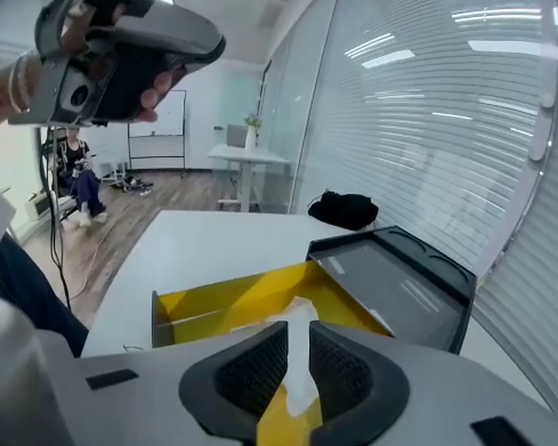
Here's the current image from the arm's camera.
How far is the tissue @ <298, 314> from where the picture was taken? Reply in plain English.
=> The tissue @ <298, 314> appears at a camera distance of 201 mm.
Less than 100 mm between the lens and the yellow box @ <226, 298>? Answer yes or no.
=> no
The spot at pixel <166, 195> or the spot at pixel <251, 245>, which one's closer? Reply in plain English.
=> Of the spot at pixel <251, 245> and the spot at pixel <166, 195>, nearest the camera position is the spot at pixel <251, 245>.
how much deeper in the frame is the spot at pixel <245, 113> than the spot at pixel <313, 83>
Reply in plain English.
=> Relative to the spot at pixel <313, 83>, the spot at pixel <245, 113> is further back by 2473 mm.
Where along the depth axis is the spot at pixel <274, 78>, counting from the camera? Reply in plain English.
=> The picture puts the spot at pixel <274, 78> at a depth of 2097 mm.
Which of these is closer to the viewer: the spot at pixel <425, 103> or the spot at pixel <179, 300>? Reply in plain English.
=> Of the spot at pixel <425, 103> and the spot at pixel <179, 300>, nearest the camera position is the spot at pixel <179, 300>.
